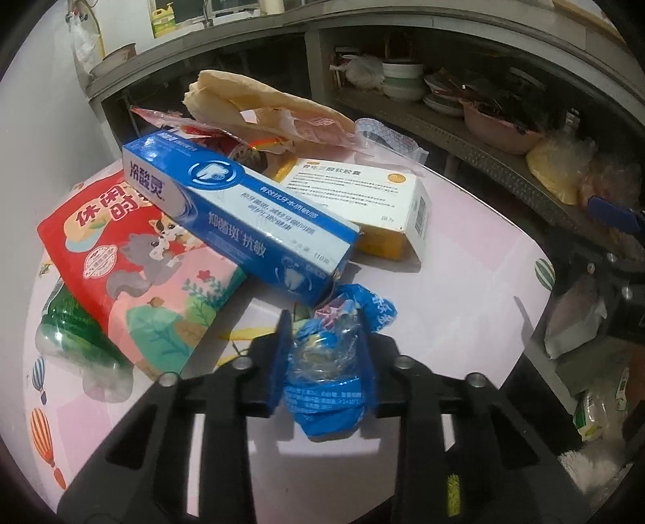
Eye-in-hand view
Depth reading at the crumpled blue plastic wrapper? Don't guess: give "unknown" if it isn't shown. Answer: The crumpled blue plastic wrapper has a depth from the camera of 10.0 cm.
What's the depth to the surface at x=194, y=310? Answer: The image puts the surface at x=194, y=310 at a depth of 11.9 cm.
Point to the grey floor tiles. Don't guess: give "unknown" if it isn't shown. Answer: unknown
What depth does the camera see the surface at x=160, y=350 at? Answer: From the lens, the surface at x=160, y=350 is about 10.1 cm away.
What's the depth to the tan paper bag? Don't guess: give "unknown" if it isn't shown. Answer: As far as I can tell, the tan paper bag is 16.4 cm from the camera.
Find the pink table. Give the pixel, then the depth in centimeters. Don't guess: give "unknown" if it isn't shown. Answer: x=463, y=306, 13.9 cm
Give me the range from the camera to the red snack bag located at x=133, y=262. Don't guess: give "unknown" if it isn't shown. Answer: From where the picture was taken, the red snack bag located at x=133, y=262 is about 11.9 cm away.
